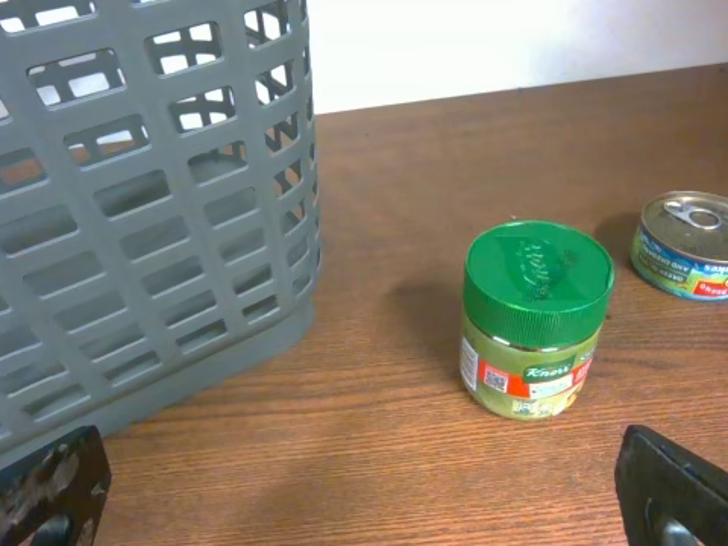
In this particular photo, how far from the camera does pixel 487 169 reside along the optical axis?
45.3cm

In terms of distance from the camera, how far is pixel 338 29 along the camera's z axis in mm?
535

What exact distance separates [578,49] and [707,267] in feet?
1.249

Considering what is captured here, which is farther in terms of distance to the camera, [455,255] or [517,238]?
[455,255]

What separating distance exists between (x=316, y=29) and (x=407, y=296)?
1.156ft

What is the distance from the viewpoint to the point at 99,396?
0.245 metres

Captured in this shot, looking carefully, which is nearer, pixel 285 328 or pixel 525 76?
pixel 285 328

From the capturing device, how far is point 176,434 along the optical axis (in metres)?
0.271

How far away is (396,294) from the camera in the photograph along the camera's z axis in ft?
1.112

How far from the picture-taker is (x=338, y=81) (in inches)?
22.46

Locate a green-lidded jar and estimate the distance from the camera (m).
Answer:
(537, 317), 0.204 m

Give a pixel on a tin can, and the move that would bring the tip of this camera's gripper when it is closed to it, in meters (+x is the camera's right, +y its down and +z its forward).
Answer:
(706, 241), offset (0.213, -0.054, 0.208)

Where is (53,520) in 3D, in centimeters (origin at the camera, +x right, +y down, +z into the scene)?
(-4.4, 3.5, 6.9)

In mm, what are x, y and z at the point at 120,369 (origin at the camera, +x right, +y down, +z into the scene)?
(-124, 49, 251)

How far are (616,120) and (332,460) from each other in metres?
0.452

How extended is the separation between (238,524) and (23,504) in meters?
0.186

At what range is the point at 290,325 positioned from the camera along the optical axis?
300 mm

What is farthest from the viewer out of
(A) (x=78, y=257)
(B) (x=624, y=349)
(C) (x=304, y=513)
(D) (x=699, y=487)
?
(B) (x=624, y=349)

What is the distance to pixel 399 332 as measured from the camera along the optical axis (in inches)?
12.33
